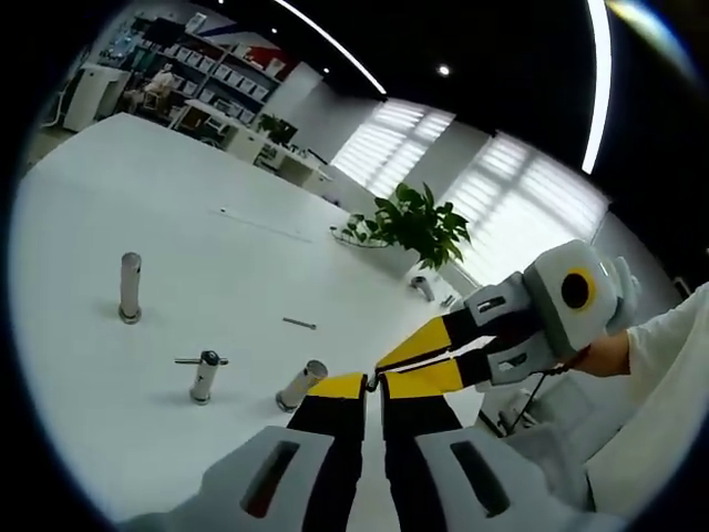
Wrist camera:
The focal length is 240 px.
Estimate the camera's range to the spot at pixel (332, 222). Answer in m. 0.96
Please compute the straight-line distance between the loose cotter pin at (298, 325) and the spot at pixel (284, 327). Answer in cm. 3
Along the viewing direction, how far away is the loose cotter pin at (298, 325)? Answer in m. 0.31
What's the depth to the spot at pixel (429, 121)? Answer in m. 3.10
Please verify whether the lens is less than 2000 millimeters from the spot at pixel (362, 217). yes
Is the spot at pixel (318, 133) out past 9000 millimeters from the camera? no
